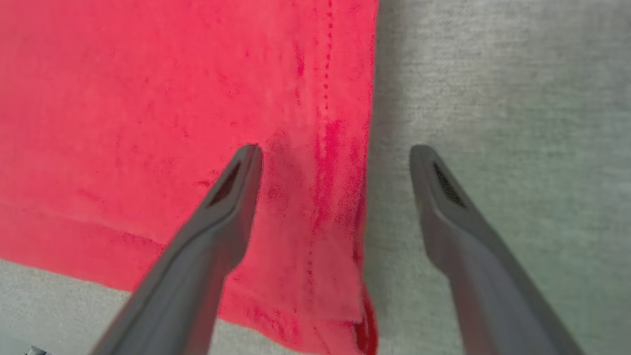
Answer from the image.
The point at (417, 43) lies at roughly 108 mm from the camera.
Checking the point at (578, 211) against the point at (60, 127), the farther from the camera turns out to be the point at (60, 127).
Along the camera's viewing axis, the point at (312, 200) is 117 mm out.
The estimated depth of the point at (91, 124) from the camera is 156 mm.
